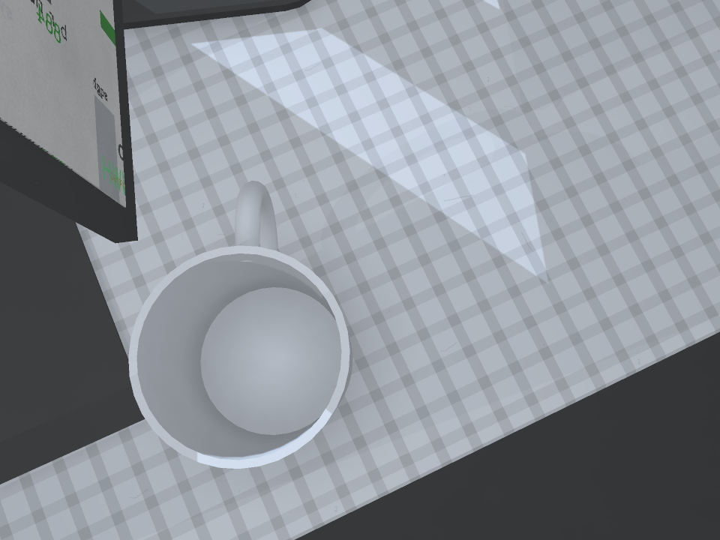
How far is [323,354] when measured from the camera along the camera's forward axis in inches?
12.30

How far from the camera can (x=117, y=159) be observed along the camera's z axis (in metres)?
0.205

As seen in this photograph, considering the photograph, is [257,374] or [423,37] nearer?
[257,374]

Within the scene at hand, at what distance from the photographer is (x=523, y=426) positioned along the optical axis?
31.2 cm

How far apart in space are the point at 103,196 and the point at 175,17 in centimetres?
19.0

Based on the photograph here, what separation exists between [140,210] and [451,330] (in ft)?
0.578

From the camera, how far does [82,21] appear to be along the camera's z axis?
7.47 inches

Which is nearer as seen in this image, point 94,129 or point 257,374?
point 94,129

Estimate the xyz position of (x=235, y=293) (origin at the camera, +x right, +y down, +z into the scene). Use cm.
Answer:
(-6.2, 1.2, 30.6)

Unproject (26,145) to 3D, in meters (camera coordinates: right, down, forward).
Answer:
(-0.079, -0.029, 0.146)

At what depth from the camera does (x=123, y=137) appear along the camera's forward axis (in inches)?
8.47

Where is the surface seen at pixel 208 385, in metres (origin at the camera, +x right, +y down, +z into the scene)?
(-0.076, 0.058, 0.310)

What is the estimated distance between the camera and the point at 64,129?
6.58 inches

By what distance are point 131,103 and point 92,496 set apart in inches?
8.10

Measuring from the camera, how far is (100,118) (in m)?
0.194

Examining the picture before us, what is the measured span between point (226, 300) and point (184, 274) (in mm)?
78

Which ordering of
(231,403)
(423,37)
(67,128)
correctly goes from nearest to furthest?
(67,128) < (231,403) < (423,37)

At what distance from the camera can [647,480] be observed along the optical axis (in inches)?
40.10

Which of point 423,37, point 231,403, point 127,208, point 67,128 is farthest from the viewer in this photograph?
point 423,37

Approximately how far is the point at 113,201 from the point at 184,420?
96 millimetres

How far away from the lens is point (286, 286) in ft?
1.023

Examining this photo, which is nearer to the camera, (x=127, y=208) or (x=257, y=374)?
(x=127, y=208)

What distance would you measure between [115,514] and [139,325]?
0.438 ft
